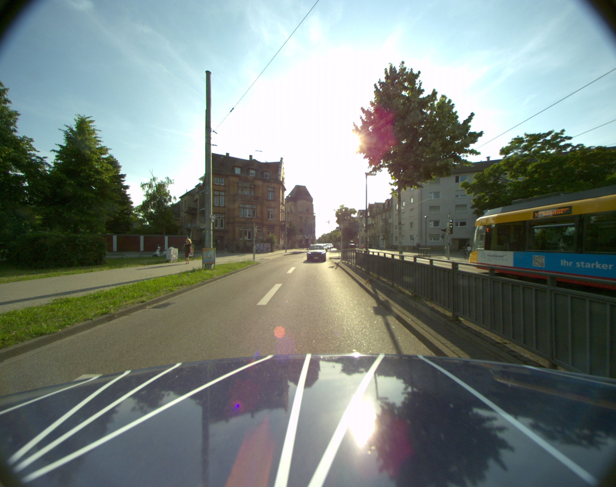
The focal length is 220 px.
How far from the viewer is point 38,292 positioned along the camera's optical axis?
6774 millimetres

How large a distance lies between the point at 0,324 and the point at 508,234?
18.7 m

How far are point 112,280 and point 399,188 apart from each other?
11489 mm

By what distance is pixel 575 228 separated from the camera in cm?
699

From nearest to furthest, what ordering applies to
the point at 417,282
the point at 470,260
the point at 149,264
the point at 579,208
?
the point at 417,282, the point at 579,208, the point at 470,260, the point at 149,264

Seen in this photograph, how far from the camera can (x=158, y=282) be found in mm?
8536

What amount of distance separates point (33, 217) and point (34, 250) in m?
6.40

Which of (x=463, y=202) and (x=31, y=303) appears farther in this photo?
(x=463, y=202)

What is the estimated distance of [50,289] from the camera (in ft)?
23.8

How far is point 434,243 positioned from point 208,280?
4590 cm

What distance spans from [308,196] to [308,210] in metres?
6.64

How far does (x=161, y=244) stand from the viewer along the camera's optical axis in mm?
31399

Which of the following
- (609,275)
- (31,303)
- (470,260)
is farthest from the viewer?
(470,260)

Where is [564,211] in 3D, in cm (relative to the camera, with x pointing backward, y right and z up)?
(-734, 867, 116)

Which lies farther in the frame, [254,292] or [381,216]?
[381,216]

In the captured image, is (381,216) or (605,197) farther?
(381,216)

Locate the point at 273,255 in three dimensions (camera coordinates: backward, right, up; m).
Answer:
(-28.15, -4.65, -1.24)

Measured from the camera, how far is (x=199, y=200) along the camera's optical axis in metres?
48.5

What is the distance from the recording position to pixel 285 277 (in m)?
11.1

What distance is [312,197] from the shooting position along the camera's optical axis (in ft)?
248

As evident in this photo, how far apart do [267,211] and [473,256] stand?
32.7m

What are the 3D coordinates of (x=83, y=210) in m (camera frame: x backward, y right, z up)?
(-17.05, -17.79, 2.77)

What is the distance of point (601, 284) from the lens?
6.31m
